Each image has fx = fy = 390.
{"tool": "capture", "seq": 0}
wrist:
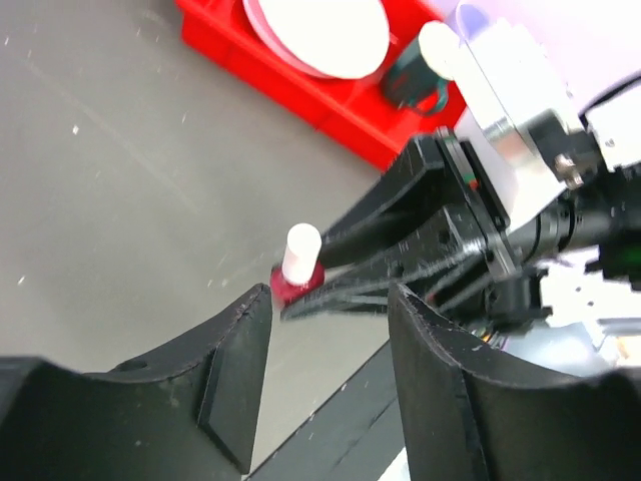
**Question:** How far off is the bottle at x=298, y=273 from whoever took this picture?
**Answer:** about 19.9 cm

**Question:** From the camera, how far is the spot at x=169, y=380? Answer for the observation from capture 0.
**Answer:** about 6.1 cm

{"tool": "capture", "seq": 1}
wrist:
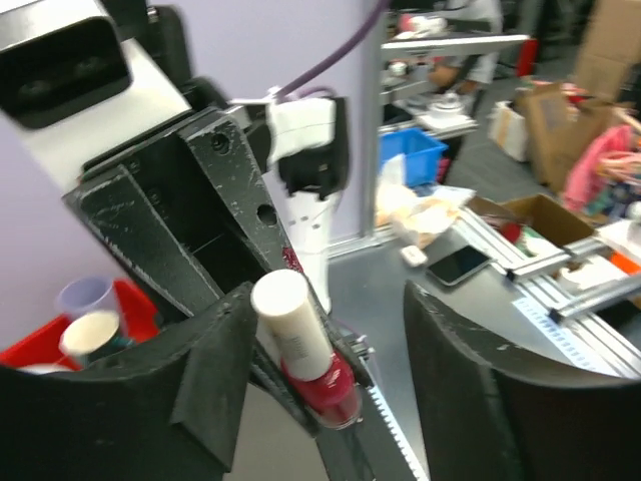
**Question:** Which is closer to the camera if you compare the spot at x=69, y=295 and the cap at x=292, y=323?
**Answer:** the cap at x=292, y=323

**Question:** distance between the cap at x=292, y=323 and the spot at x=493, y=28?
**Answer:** about 132.6 cm

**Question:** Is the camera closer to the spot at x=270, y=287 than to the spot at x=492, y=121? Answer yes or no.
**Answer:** yes

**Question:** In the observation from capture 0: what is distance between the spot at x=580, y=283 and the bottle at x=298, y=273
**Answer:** about 39.7 cm

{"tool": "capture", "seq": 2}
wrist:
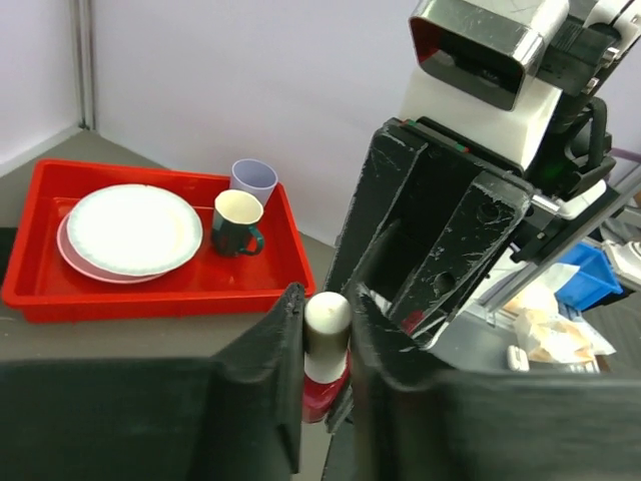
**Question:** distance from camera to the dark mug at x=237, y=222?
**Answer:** about 66.7 cm

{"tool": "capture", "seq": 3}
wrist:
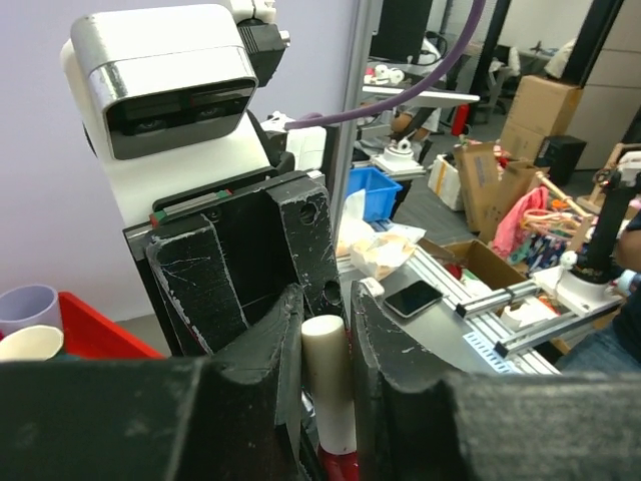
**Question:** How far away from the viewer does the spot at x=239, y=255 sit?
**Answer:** about 14.6 cm

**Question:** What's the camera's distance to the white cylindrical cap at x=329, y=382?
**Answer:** about 12.0 cm

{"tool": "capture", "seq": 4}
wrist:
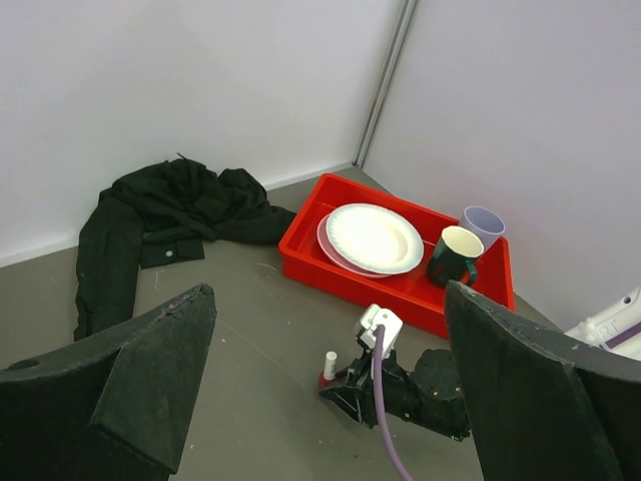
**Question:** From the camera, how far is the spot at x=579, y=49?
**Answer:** about 67.0 cm

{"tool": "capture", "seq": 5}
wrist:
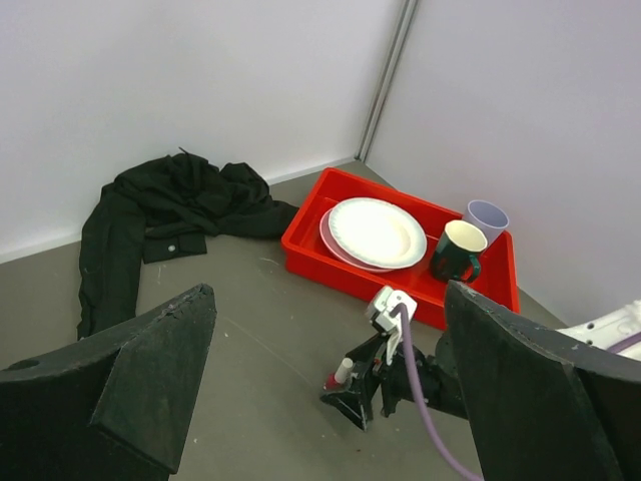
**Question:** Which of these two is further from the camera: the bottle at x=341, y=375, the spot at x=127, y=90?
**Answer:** the spot at x=127, y=90

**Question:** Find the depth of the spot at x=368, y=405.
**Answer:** about 49.4 cm

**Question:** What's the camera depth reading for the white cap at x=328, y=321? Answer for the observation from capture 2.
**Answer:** about 11.5 cm

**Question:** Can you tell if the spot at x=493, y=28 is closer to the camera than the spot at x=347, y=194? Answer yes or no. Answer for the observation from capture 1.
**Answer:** no

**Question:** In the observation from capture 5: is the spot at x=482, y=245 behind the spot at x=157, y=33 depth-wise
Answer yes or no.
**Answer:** yes

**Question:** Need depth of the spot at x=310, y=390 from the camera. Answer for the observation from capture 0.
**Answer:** about 46.1 cm

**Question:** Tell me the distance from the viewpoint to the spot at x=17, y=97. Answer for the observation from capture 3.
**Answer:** about 55.0 cm

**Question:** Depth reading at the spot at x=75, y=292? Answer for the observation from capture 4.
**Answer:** about 62.4 cm

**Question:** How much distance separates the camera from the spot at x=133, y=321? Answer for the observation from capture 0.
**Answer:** about 39.0 cm

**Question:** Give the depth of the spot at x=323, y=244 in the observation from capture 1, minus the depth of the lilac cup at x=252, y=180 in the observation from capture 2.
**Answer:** -21.5 cm

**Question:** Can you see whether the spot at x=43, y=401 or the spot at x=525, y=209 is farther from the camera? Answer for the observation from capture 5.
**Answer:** the spot at x=525, y=209

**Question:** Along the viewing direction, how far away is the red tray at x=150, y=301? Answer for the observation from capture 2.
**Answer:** about 55.4 cm

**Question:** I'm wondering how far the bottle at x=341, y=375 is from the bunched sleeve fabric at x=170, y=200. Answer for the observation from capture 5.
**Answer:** about 44.3 cm

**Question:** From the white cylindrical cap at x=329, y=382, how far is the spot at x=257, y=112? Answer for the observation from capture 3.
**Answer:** about 67.2 cm

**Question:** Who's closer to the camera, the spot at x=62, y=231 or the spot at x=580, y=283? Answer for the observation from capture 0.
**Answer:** the spot at x=62, y=231

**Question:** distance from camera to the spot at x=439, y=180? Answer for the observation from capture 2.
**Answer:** about 16.1 cm

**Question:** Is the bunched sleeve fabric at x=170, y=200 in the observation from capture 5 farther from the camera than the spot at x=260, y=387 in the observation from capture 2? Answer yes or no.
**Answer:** yes

